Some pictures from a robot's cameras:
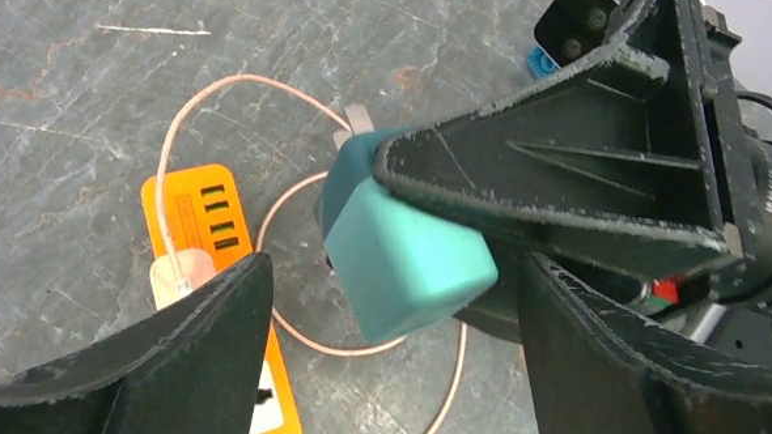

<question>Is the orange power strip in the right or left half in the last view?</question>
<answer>Left</answer>
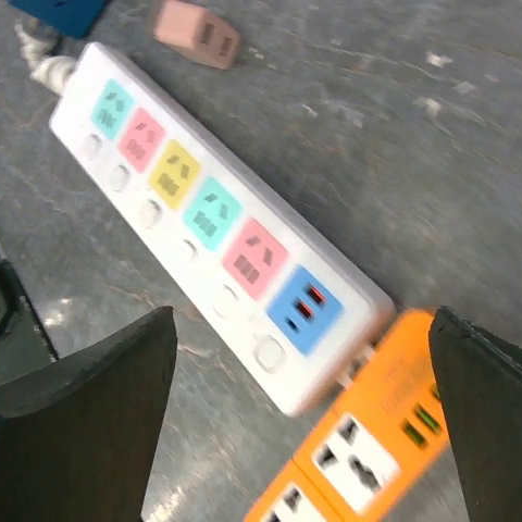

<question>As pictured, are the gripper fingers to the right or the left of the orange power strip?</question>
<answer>Left</answer>
